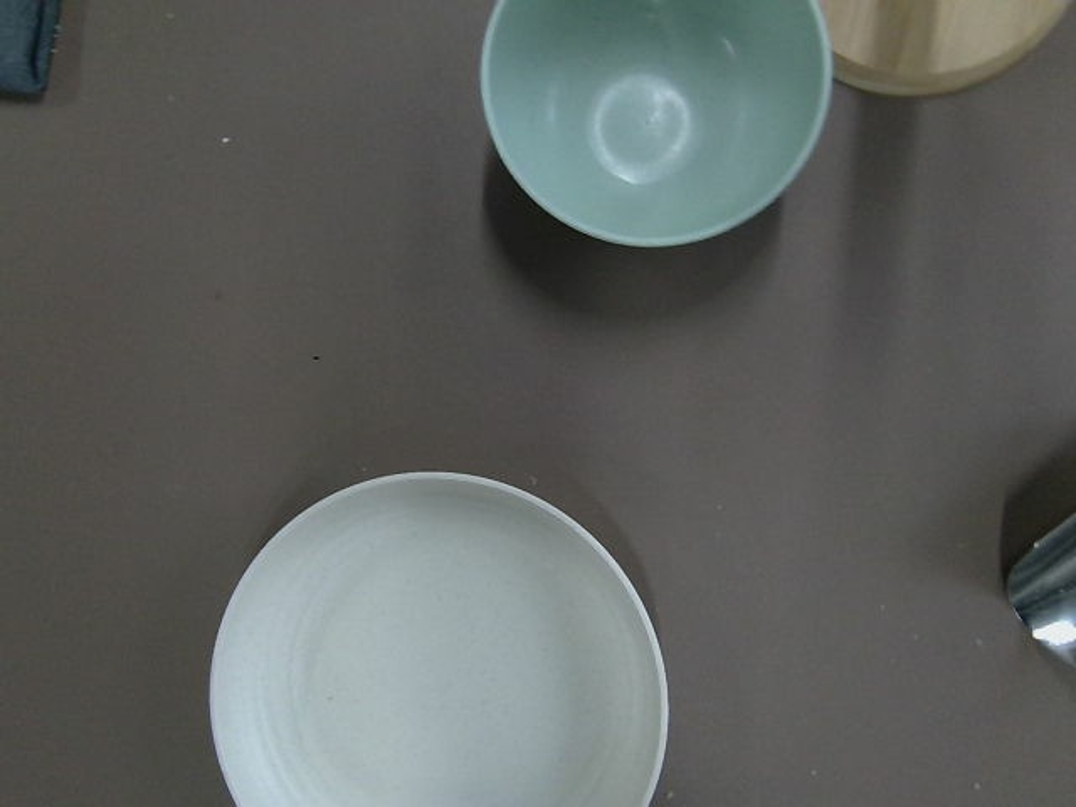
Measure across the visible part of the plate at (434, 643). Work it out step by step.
Physical span ≈ 19.0 cm
Edge pixels: (217, 639), (656, 639)
Apparent span = 656 - 217 = 439 px
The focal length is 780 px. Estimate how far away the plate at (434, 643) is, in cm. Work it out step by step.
Depth = focal length * physical span / apparent span = 780 * 19.0 / 439 = 33.8 cm
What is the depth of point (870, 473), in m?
0.345
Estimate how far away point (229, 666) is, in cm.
34.1
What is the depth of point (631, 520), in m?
0.354
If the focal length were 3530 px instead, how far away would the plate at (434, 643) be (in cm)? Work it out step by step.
Depth = focal length * physical span / apparent span = 3530 * 19.0 / 439 = 152.8 cm
